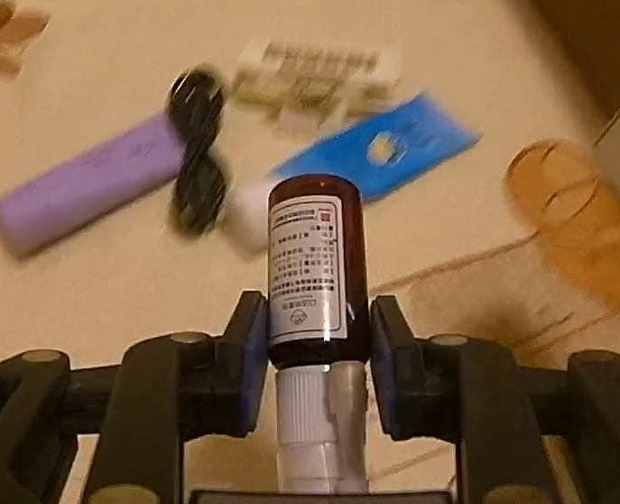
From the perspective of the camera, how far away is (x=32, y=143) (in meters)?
0.344

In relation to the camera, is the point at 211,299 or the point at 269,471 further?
the point at 211,299

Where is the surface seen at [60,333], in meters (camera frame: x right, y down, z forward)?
(-0.110, 0.039, 0.284)

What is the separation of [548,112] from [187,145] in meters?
0.205

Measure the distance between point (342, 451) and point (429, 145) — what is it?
0.782 feet

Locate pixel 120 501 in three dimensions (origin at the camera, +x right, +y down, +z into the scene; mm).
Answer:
(-20, 27, 66)

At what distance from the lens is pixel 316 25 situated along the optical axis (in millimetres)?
405

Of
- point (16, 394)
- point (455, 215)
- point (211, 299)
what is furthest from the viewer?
point (455, 215)

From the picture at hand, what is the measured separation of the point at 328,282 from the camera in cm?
14.7

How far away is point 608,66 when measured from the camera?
0.351 metres

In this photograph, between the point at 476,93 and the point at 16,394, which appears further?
the point at 476,93

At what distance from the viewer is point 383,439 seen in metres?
0.262

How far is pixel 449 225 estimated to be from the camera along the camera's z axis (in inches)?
12.69

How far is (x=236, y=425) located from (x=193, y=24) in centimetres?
34.5

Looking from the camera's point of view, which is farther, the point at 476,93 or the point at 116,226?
the point at 476,93

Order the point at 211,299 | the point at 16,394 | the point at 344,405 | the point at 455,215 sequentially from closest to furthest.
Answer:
the point at 16,394 < the point at 344,405 < the point at 211,299 < the point at 455,215

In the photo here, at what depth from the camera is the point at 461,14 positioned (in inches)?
16.41

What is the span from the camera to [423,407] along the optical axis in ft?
0.345

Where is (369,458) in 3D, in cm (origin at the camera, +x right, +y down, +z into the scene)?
(2.3, 8.2, 25.8)

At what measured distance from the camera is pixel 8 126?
35.0 centimetres

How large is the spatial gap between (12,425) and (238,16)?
0.373 m

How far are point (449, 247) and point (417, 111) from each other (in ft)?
0.286

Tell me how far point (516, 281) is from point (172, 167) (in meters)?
0.174
